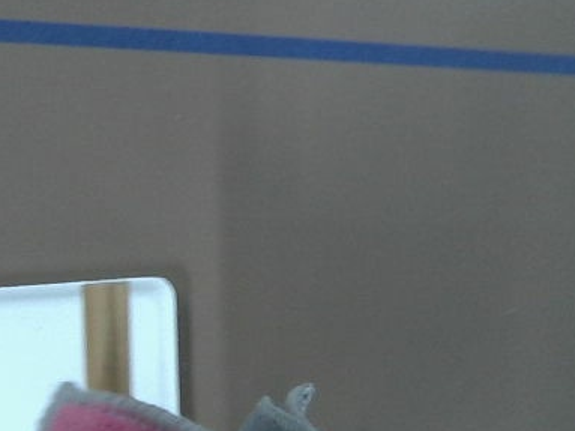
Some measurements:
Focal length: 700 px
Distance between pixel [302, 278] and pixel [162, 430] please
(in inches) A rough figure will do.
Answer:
~7 in
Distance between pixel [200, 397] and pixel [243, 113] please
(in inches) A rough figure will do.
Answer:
~5 in
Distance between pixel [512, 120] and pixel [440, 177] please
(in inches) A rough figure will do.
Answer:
~2 in
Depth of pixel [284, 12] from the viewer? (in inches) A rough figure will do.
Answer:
14 in, roughly.
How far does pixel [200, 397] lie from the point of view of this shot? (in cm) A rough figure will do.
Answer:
32 cm, roughly.
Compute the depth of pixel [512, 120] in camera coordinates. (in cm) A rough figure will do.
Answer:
Approximately 37 cm.
